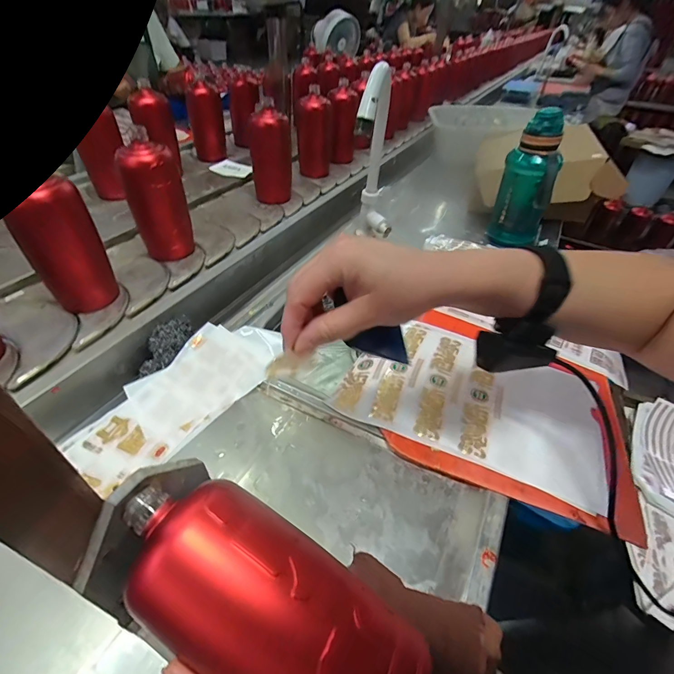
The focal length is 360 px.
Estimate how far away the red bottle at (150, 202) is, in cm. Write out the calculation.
Edge pixels: (139, 141), (175, 261)
Actual size ≈ 19.7 cm
Size in pixels = √((175 − 139)² + (261 − 141)²) = 125 px
Distance = focal length × actual size / size in pixels = 360 × 19.7 / 125 = 56.7 cm
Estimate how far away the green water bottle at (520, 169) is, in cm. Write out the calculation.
Edge pixels: (553, 106), (504, 247)
Actual size ≈ 28.8 cm
Size in pixels = √((553 − 504)² + (247 − 106)²) = 149 px
Distance = focal length × actual size / size in pixels = 360 × 28.8 / 149 = 69.6 cm
